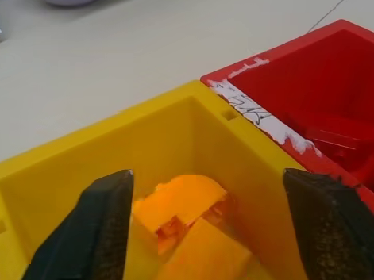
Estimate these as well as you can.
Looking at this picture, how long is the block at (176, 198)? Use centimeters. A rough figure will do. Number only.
4

